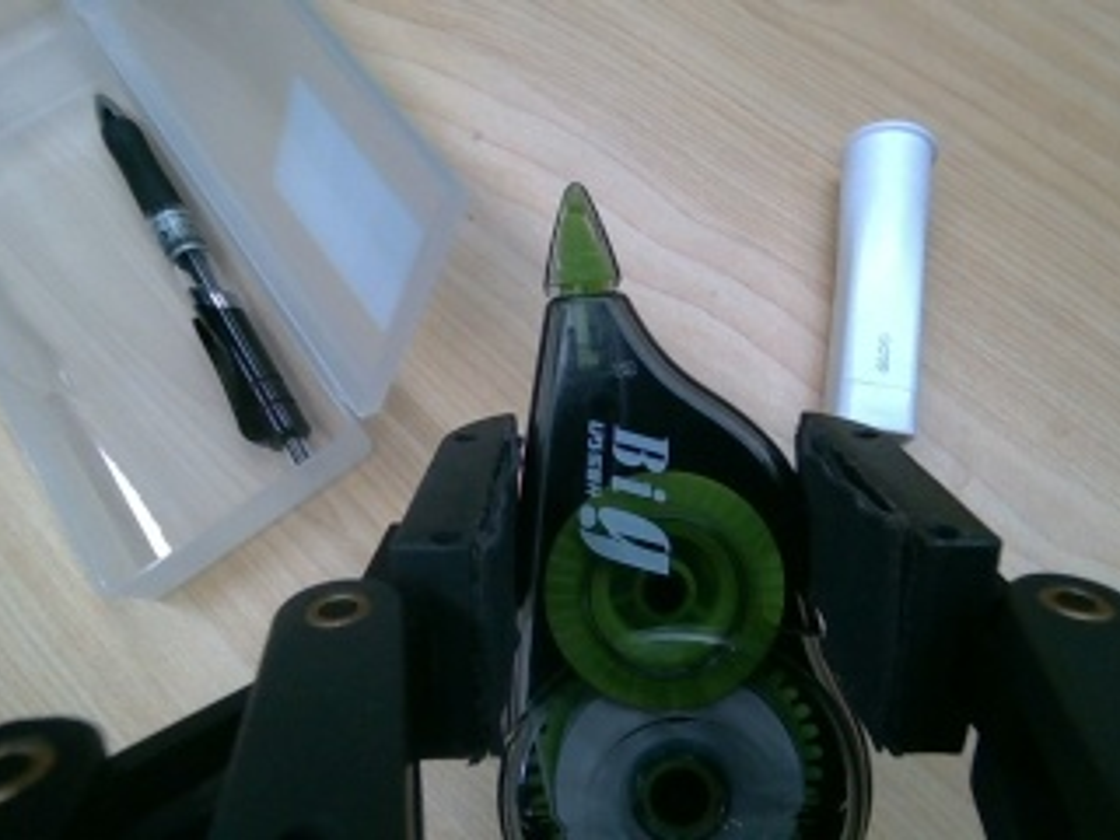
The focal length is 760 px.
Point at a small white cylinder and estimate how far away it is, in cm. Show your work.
Location: (890, 148)
Edge pixels: (837, 273), (921, 279)
Apparent size = √((921 − 837)² + (279 − 273)²) = 84 px
Physical size ≈ 2.1 cm
Distance = focal length × physical size / apparent size = 760 × 2.1 / 84 = 19.0 cm
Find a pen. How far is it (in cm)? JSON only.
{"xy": [267, 411], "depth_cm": 20.1}
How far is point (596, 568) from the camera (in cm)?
8.3
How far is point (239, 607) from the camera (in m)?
0.19
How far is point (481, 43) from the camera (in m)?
0.25
